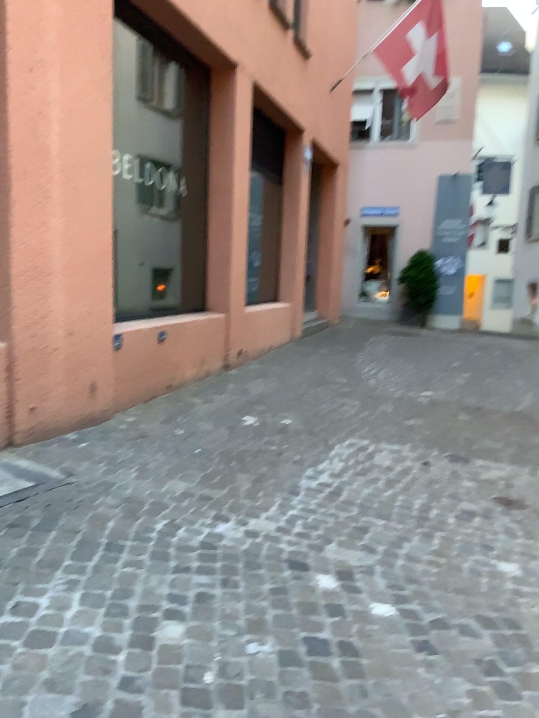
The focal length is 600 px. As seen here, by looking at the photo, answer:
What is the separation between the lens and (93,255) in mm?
3965

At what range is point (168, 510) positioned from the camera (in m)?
2.89

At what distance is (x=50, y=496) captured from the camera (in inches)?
114

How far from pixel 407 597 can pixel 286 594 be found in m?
0.50

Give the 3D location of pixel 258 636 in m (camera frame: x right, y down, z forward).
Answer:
(-0.03, 0.97, 2.03)

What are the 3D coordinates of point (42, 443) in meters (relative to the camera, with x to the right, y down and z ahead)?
(-1.40, 0.57, 3.68)

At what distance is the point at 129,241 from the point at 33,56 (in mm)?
1340

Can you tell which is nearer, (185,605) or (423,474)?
(185,605)

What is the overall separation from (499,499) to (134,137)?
11.4 feet

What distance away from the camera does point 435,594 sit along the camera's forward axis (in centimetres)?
244

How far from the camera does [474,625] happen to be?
7.41 ft

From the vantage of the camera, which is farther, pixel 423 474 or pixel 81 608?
pixel 423 474

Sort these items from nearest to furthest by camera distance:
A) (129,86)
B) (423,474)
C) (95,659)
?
1. (95,659)
2. (423,474)
3. (129,86)

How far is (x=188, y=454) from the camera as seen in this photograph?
3.70 metres

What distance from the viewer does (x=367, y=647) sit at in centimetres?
206

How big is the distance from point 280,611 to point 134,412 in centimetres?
255

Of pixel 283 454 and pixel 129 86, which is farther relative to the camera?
pixel 129 86

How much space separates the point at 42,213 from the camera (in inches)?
141

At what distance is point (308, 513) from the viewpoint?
3080 millimetres

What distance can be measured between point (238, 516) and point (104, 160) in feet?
8.17

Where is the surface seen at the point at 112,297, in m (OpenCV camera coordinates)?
(-1.10, -0.38, 4.20)

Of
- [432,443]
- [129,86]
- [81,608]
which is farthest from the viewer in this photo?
[432,443]

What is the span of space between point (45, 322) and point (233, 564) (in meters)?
2.03
